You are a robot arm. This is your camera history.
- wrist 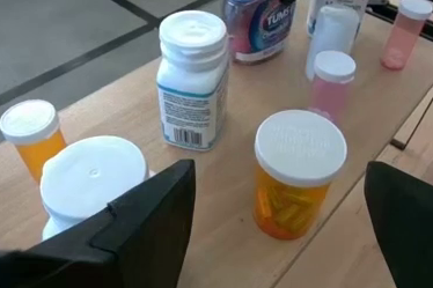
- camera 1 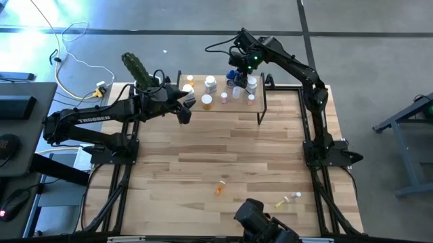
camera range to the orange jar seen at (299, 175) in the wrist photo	7 in
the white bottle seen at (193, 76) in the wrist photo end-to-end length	4 in
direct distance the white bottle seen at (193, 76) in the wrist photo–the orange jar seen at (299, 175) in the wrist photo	4 in
